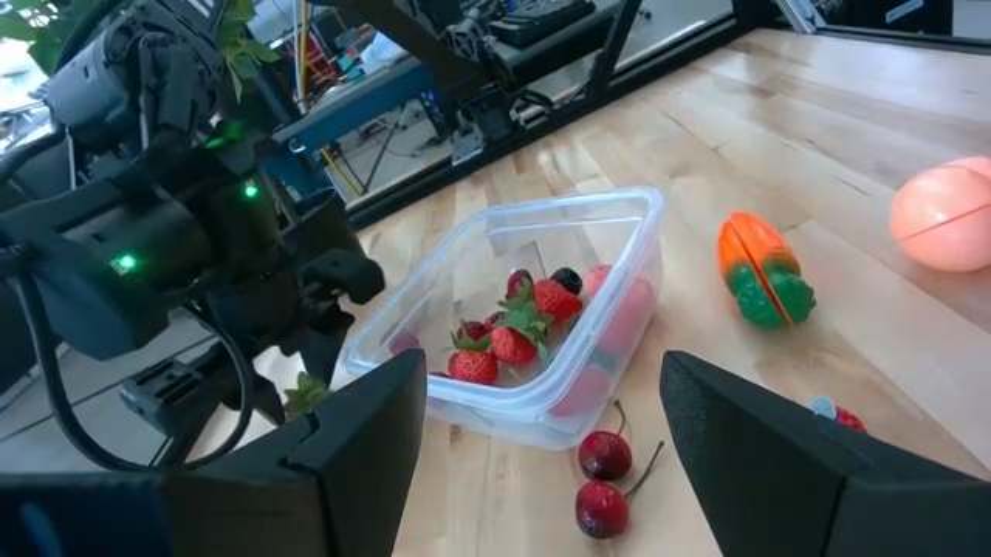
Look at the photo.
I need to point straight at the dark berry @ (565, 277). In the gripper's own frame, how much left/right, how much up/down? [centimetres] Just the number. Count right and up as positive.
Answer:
3.3, -5.6
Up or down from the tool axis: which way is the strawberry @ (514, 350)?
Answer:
down
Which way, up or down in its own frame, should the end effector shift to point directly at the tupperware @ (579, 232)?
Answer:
down
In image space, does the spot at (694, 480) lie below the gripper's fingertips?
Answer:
Yep
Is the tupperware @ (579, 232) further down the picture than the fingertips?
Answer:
Nope
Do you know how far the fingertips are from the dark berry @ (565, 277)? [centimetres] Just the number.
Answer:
22.9
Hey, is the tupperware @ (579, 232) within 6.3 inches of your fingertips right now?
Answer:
Nope
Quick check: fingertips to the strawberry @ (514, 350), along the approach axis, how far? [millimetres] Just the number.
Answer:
178
